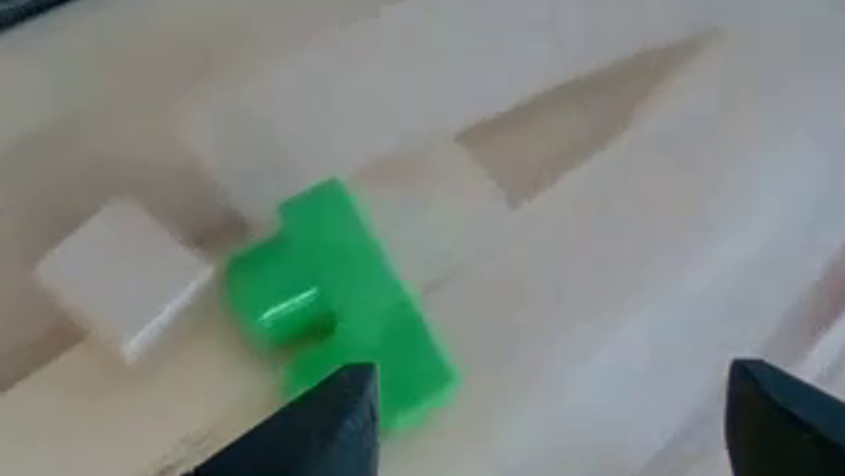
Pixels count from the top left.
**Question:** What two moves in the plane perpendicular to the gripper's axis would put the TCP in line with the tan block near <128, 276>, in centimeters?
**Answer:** To line the gripper up with the tan block near <128, 276> in its own frame, it should move 9.5 cm left and 2.1 cm down.

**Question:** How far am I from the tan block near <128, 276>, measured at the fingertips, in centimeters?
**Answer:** The distance separating the tan block near <128, 276> from the fingertips is 13.4 cm.

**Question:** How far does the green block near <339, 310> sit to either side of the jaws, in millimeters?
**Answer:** The sideways correction needed to align the end effector with the green block near <339, 310> is 46 mm left.

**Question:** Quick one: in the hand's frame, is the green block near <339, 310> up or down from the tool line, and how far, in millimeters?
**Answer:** For the arm to point straight at the green block near <339, 310>, its up/down shift in the gripper frame is 34 mm down.

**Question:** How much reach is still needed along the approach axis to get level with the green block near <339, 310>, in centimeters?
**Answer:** Projected onto the approach axis, the distance from the fingertips to the green block near <339, 310> comes to 10.1 cm.

